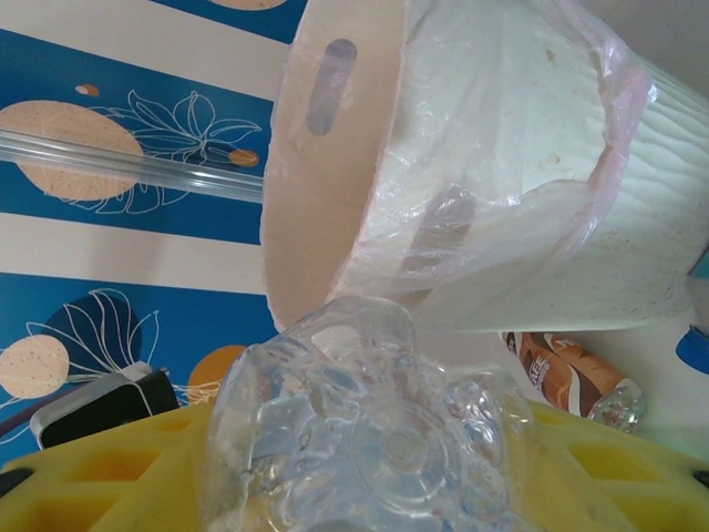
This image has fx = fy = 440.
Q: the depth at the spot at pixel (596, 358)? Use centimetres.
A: The camera is 36.9 cm from the spot at pixel (596, 358).
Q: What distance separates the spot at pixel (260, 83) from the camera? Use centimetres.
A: Around 67.3 cm.
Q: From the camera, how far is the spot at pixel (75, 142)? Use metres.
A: It's roughly 0.804 m from the lens.
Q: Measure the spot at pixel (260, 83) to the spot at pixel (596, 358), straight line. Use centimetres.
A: Somewhere around 58.9 cm.
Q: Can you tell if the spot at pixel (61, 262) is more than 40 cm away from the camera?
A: Yes.
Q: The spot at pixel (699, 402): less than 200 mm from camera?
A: No.
